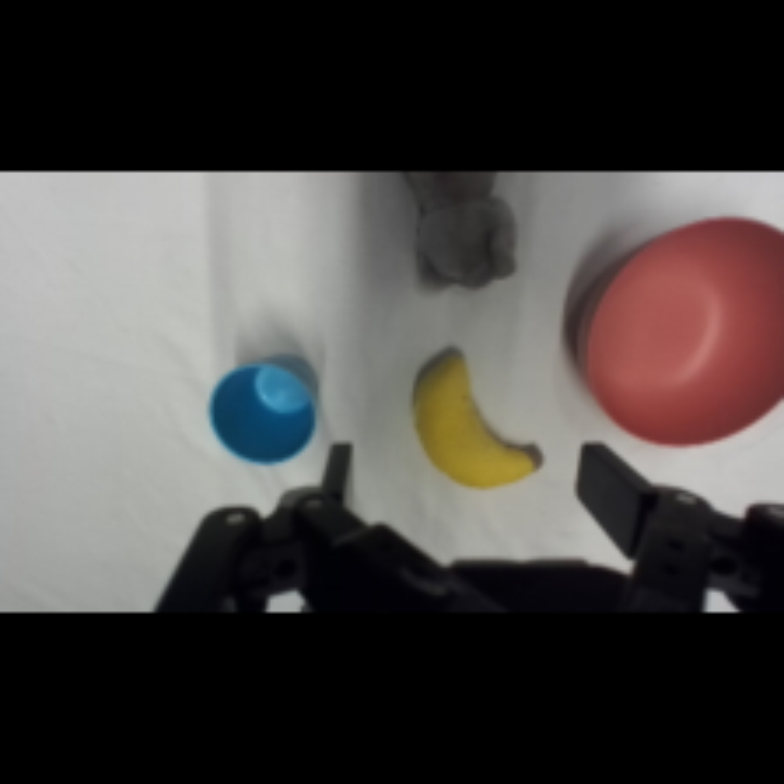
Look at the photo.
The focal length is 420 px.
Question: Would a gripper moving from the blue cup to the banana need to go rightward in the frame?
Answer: yes

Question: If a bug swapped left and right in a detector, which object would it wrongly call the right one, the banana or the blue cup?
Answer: the blue cup

